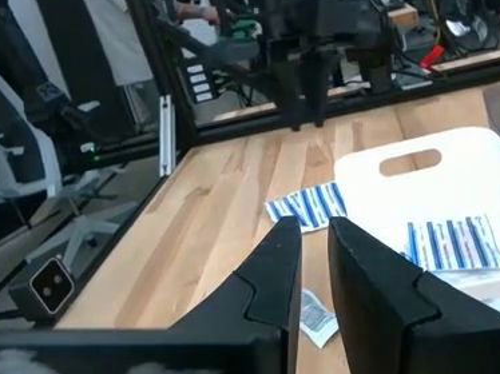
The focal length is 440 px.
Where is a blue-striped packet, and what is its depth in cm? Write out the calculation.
Pixel: (451, 246)
Edge pixels: (406, 247), (494, 242)
Size in the image = √((494 - 406)² + (247 - 242)²) = 88 px
Physical size ≈ 6.7 cm
Depth = focal length × physical size / size in the image = 440 × 6.7 / 88 = 33.5 cm
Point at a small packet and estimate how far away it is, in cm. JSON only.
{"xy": [320, 327], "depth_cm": 32.7}
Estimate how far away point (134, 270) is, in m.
0.48
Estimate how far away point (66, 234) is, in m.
2.49
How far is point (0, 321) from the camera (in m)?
2.05
